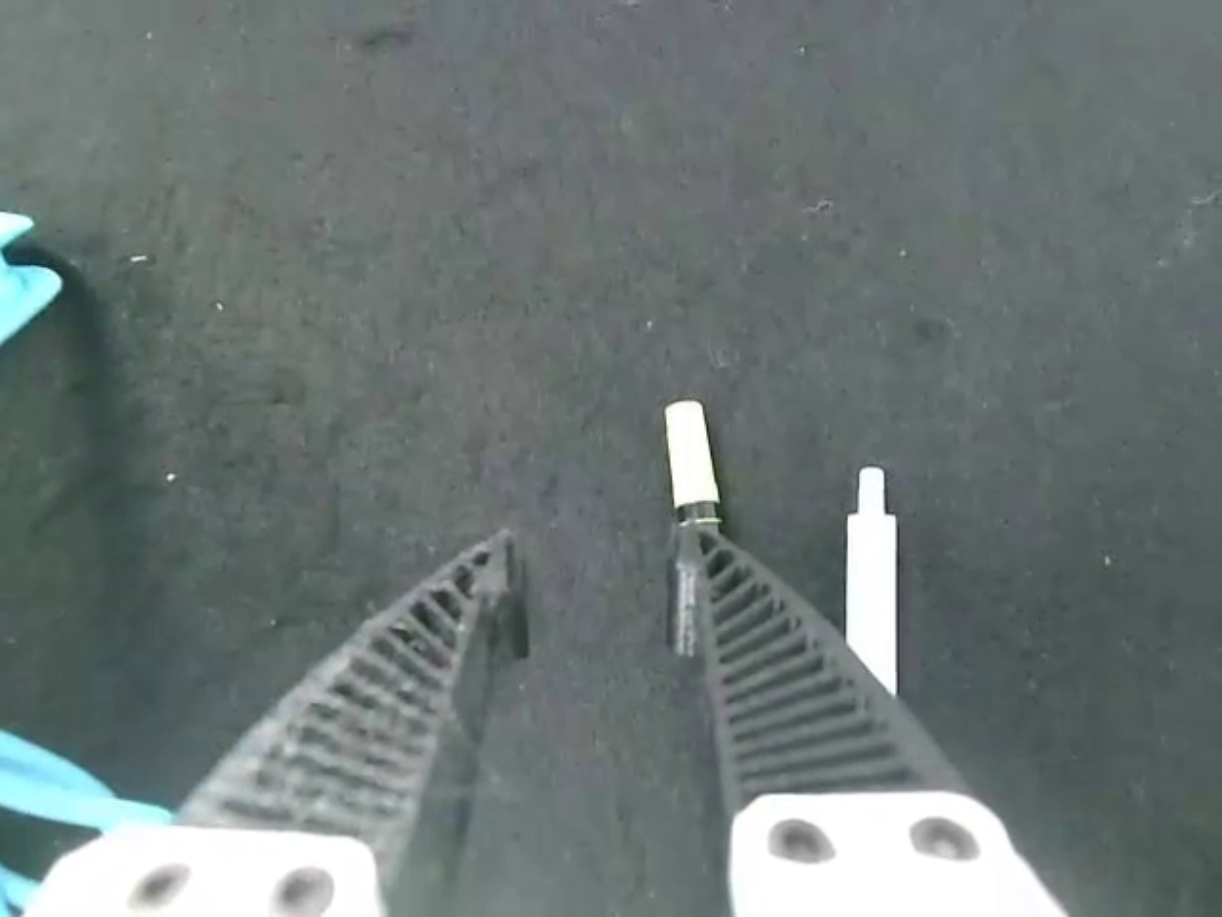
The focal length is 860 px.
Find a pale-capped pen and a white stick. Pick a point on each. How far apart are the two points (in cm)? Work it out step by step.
Pale-capped pen: at (686, 461), depth ~ 20.6 cm
White stick: at (873, 575), depth ~ 19.4 cm
Difference in the image plane ~ 4.8 cm
Depth difference = 20.6 - 19.4 = 1.2 cm
Total distance = sqrt(difference in the image plane**2 + depth difference**2) = sqrt(4.8**2 + 1.2**2) = 4.9 cm
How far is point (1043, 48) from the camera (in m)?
0.247
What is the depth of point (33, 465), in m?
0.213
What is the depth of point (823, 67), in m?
0.246
